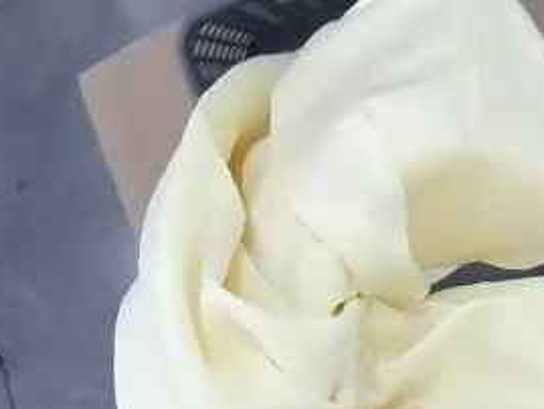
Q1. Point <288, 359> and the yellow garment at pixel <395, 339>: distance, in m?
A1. About 0.027 metres apart.

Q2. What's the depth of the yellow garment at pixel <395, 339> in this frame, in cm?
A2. Estimated at 13.9 centimetres.

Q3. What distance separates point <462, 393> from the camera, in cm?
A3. About 13.8 centimetres from the camera.

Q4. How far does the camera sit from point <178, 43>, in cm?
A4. The depth is 50.3 centimetres.

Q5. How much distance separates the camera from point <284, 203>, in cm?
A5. Estimated at 14.1 centimetres.

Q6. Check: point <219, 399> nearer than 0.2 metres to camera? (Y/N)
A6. Y

